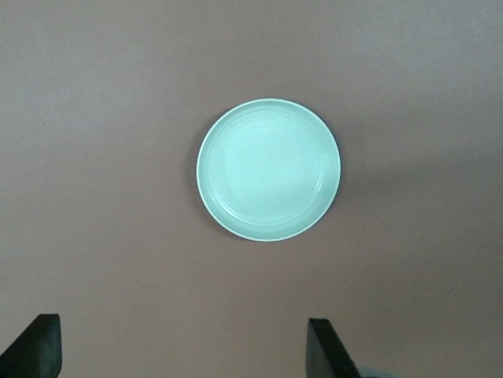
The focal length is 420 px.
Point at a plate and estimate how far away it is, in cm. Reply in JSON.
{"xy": [269, 157], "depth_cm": 59.5}
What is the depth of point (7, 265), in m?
0.626
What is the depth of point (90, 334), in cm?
64.7
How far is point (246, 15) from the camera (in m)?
0.565
